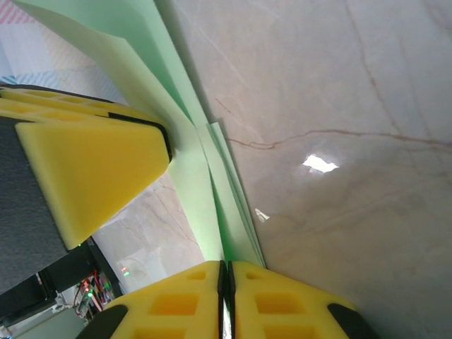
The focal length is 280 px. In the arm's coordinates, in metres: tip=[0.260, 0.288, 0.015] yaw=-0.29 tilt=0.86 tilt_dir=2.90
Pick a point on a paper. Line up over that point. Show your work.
Paper: at (142, 63)
Where the gripper would land: (240, 265)
Error right in the image ≈ -0.042 m
Error up in the image ≈ 0.064 m
Image right, in the arm's axes = (cos(yaw), sin(yaw)) = (cos(-0.29), sin(-0.29)) = (0.958, -0.286)
Image up, in the arm's axes = (-sin(yaw), cos(yaw)) = (0.286, 0.958)
Move = error right × image right + error up × image up = -0.042 × (0.958, -0.286) + 0.064 × (0.286, 0.958) = (-0.022, 0.073) m
Goal = tip + move = (0.260, 0.288) + (-0.022, 0.073) = (0.238, 0.361) m
Distance to move = √((-0.022)² + 0.073²) = 0.076 m
Already lined up (within 0.02 m)? 0.076 ≥ 0.02, so no
